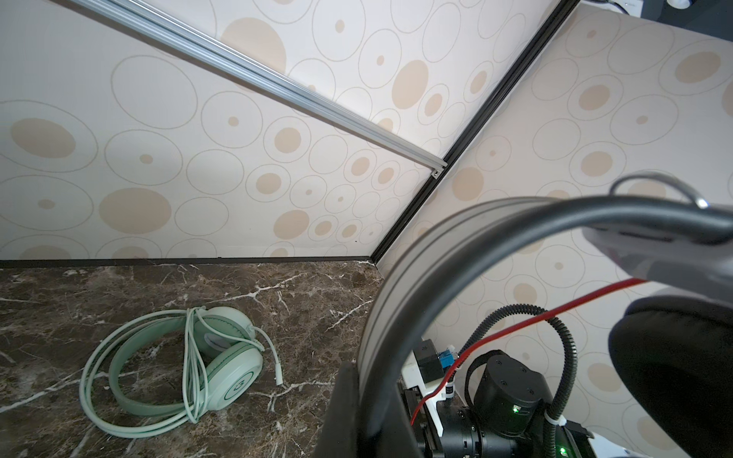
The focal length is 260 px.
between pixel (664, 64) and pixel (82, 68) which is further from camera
Looks like pixel (664, 64).
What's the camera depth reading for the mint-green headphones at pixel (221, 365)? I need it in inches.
Roughly 15.3 inches from the viewpoint.
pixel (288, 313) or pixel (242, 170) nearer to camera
I'd say pixel (242, 170).
